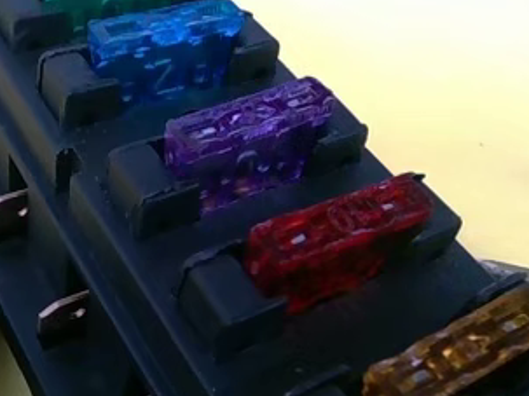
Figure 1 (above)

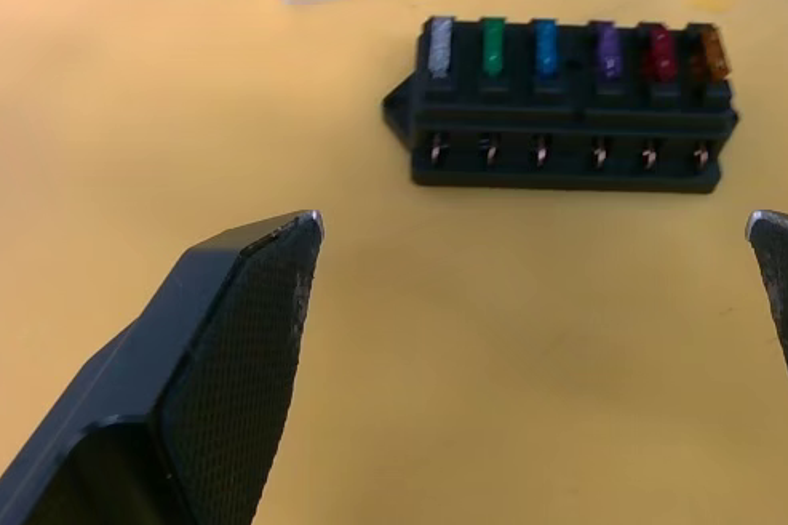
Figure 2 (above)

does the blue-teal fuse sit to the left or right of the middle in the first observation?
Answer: left
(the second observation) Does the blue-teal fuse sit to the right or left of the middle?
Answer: right
